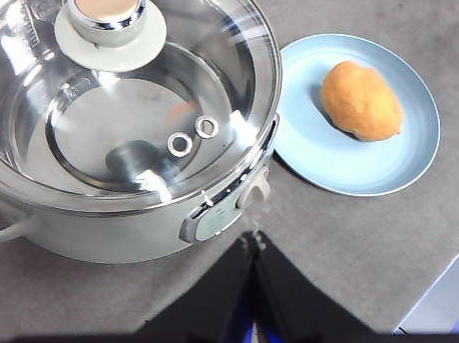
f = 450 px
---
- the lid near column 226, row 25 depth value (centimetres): 38
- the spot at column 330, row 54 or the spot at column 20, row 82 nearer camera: spot at column 20, row 82
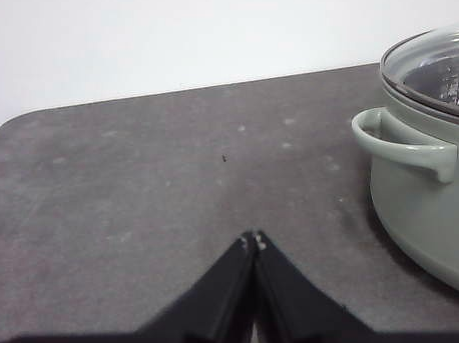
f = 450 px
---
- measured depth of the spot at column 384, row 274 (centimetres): 34
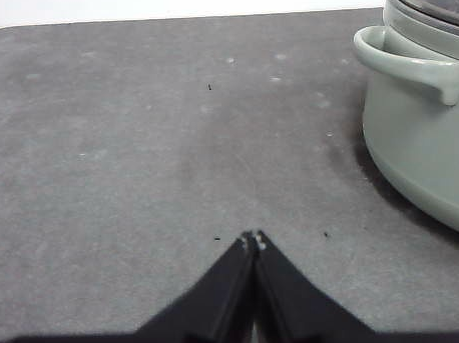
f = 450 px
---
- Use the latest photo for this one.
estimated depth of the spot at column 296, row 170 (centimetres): 37
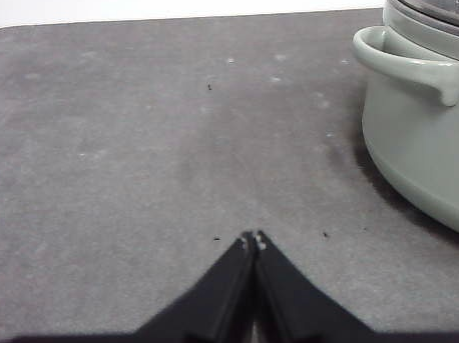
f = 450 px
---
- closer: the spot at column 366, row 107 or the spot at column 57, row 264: spot at column 57, row 264
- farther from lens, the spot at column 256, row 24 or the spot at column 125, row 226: spot at column 256, row 24
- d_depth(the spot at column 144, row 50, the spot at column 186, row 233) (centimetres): 30
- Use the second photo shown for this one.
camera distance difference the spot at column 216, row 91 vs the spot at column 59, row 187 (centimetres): 23
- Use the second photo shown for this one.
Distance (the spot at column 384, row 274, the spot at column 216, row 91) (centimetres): 49
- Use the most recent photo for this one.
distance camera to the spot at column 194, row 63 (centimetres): 57
